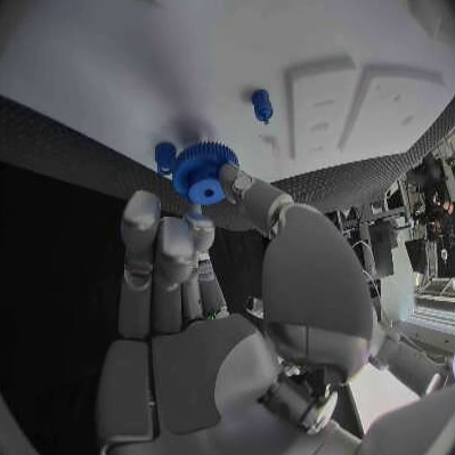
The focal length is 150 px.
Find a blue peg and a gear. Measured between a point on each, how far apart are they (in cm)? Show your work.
Blue peg: pixel (261, 104), depth ≈ 9.5 cm
Gear: pixel (205, 172), depth ≈ 11.9 cm
Offset across the image ≈ 5.5 cm
Depth offset = 11.9 - 9.5 = 2.4 cm
Distance = sqrt(offset across the image^2 + depth offset^2) = sqrt(5.5^2 + 2.4^2) = 6.0 cm
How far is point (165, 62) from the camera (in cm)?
6.7
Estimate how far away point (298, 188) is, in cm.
30.7
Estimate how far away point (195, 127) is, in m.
0.124
